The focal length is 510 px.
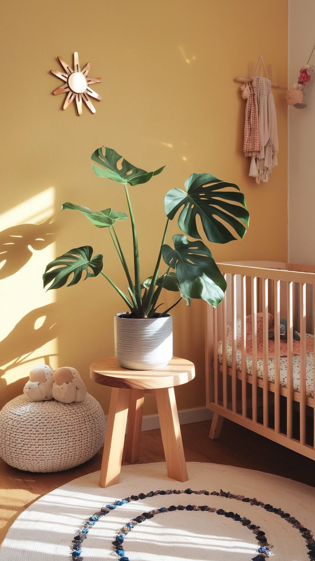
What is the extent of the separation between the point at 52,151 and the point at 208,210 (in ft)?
2.94

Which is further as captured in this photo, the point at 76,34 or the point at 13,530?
the point at 76,34

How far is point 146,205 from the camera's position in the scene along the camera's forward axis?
251cm

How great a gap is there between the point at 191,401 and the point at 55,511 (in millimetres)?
1098

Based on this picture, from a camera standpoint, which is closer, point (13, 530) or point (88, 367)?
point (13, 530)

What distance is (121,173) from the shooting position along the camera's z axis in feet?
6.72

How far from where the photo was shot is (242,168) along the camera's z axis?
2746 millimetres

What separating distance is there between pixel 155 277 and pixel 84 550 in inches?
37.6

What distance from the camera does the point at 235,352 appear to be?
2264 millimetres

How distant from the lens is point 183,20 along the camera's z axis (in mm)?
2516

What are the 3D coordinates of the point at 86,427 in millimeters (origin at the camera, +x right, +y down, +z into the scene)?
(-290, 602, 2094)

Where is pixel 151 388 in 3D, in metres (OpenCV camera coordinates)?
(-0.02, 0.38, 1.81)

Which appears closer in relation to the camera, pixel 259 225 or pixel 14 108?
pixel 14 108

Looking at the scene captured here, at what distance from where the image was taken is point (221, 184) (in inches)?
71.2

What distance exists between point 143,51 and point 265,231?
3.70ft

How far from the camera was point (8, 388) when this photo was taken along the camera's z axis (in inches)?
89.7

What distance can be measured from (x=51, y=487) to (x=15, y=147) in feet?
4.61

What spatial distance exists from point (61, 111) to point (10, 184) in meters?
0.41

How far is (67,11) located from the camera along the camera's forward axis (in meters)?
2.26

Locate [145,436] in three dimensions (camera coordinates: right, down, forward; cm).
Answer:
(-6, 76, 247)

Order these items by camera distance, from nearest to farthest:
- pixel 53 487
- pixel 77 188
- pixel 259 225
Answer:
pixel 53 487 → pixel 77 188 → pixel 259 225

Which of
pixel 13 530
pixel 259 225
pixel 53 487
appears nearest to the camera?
pixel 13 530

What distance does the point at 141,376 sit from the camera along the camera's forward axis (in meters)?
1.84
